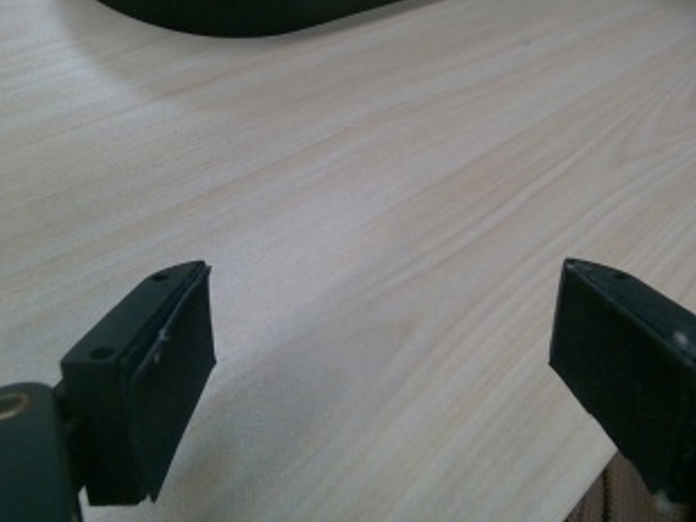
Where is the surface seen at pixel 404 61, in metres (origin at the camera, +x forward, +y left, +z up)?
(0.224, -0.026, 0.091)

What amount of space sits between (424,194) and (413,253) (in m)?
0.027

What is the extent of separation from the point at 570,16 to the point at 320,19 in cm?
15.7

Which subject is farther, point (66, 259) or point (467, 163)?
point (467, 163)

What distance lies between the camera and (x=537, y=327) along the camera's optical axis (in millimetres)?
171

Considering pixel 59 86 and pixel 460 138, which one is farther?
pixel 460 138

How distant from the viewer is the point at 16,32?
17.6 cm

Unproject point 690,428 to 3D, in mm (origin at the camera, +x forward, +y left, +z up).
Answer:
(67, -46, -23)

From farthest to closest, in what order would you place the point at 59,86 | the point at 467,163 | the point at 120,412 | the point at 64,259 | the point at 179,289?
the point at 467,163 > the point at 59,86 > the point at 64,259 > the point at 179,289 > the point at 120,412

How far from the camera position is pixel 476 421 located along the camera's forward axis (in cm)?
14.9

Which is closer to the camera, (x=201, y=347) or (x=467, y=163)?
(x=201, y=347)

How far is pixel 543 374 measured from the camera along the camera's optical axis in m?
0.162

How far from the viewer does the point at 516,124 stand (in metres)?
0.221

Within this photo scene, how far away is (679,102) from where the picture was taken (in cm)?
26.6

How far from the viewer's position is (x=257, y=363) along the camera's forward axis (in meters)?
0.141

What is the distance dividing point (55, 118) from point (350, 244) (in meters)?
0.110

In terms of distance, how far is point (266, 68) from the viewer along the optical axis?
0.199 m

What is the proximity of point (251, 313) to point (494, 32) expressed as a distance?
0.201 metres

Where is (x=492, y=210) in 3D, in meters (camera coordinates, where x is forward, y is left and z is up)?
(0.192, -0.056, 0.020)

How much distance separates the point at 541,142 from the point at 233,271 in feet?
0.494

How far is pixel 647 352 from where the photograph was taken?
0.074 m

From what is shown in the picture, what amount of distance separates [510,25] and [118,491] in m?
0.277

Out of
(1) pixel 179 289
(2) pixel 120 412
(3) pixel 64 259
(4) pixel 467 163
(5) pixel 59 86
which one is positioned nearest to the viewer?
(2) pixel 120 412
